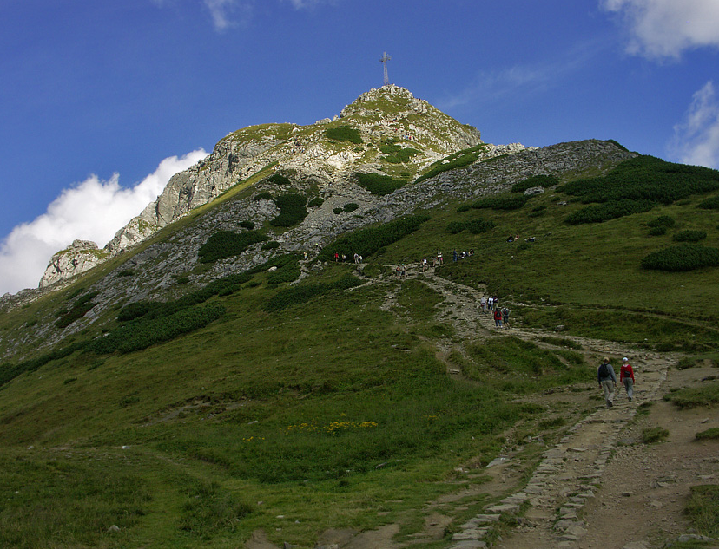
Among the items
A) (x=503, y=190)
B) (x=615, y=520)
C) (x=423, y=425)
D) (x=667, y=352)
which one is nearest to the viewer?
(x=615, y=520)

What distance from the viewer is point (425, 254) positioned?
52384mm

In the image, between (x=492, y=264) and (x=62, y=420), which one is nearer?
(x=62, y=420)

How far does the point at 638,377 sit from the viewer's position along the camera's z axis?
60.8 feet

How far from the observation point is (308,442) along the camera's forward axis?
1776 centimetres

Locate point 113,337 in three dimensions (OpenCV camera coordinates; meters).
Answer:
(-29.21, 7.52, 51.42)

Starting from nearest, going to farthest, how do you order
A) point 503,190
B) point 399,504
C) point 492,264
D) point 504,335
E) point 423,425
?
point 399,504, point 423,425, point 504,335, point 492,264, point 503,190

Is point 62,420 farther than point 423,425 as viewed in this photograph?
Yes

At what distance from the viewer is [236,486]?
46.6 ft

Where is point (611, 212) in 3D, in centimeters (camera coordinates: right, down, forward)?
(2805, -685, 4805)

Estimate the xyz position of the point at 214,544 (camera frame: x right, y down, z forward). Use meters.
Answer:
(-3.04, 5.69, 9.13)

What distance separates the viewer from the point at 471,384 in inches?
863

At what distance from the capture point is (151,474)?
16.1 meters

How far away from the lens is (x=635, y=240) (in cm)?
3947

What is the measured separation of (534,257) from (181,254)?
57249 millimetres

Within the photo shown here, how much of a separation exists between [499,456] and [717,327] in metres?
16.6

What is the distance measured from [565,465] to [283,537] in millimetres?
7436

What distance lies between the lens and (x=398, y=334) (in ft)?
102

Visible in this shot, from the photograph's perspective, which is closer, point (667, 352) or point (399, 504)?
point (399, 504)

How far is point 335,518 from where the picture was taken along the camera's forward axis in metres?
10.0

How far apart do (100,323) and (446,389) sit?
56289mm

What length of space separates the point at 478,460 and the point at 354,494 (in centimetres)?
419

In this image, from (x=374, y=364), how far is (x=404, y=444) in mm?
10404
